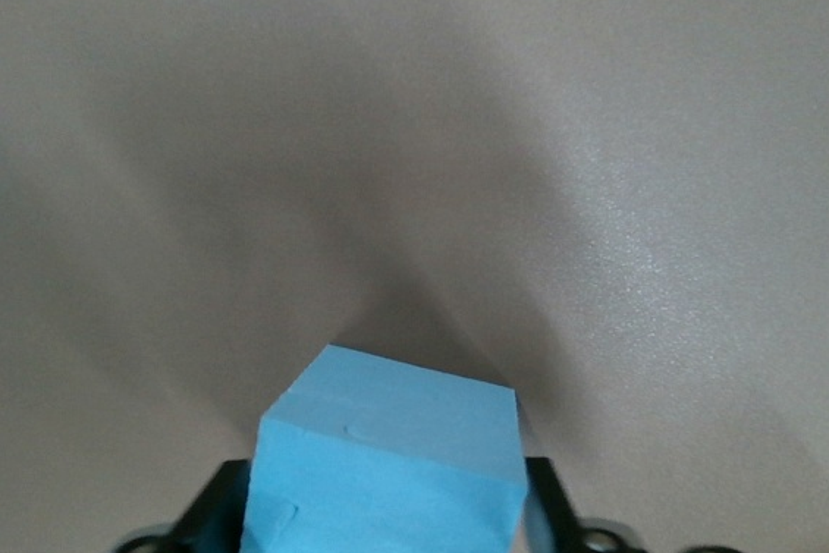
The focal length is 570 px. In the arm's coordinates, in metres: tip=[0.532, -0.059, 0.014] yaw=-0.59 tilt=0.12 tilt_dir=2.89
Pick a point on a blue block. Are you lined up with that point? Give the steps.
Blue block: pixel (392, 431)
Spot straight below the gripper: (387, 477)
Error right in the image ≈ 0.008 m
Error up in the image ≈ 0.032 m
Image right, in the arm's axes = (cos(yaw), sin(yaw)) = (cos(-0.59), sin(-0.59)) = (0.831, -0.556)
Image up, in the arm's axes = (-sin(yaw), cos(yaw)) = (0.556, 0.831)
Move = error right × image right + error up × image up = 0.008 × (0.831, -0.556) + 0.032 × (0.556, 0.831) = (0.024, 0.022) m
Goal = tip + move = (0.532, -0.059) + (0.024, 0.022) = (0.556, -0.037) m
Length of the move = √(0.024² + 0.022²) = 0.033 m
Lined up (within 0.02 m)? 0.033 ≥ 0.02, so no
